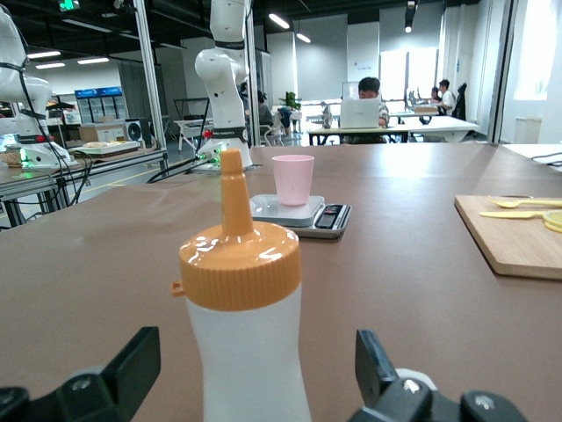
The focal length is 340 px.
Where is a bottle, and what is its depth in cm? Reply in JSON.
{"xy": [239, 285], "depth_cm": 12.5}
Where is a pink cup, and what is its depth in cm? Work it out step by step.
Pixel: (291, 169)
Edge pixels: (275, 180), (311, 180)
Size in pixels = 311 - 275 = 36 px
Real size: about 6.4 cm
Distance = focal length * real size / size in pixels = 340 * 6.4 / 36 = 60.4 cm
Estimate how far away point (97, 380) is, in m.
0.110
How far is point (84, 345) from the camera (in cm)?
33.0
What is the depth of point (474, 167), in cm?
106.1
